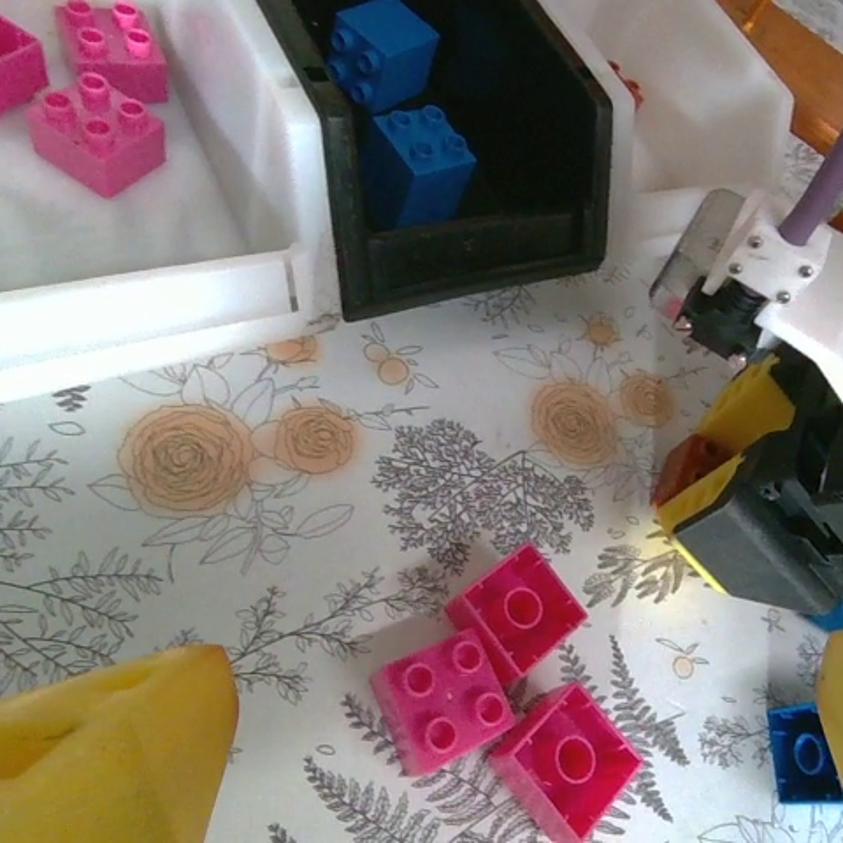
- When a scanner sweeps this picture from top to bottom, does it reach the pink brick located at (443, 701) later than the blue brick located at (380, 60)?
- yes
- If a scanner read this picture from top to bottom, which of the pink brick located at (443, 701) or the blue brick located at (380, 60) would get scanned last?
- the pink brick
